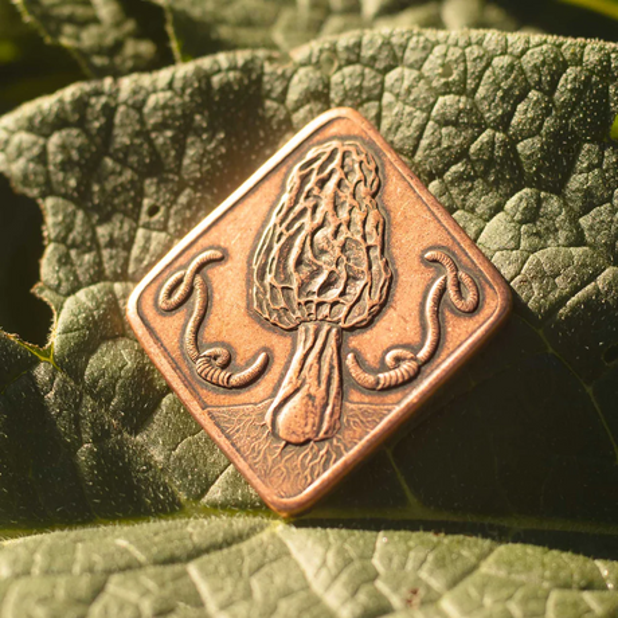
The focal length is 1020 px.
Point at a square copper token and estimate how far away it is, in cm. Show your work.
Pixel: (315, 311)
Edges: (222, 448), (411, 173)
Size in the image = √((411 - 222)² + (448 - 173)²) = 334 px
True size ≈ 3.3 cm
Depth = focal length × true size / size in the image = 1020 × 3.3 / 334 = 10.1 cm
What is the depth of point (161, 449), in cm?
10.4
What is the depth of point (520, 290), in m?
0.103
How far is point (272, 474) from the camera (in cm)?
9.7
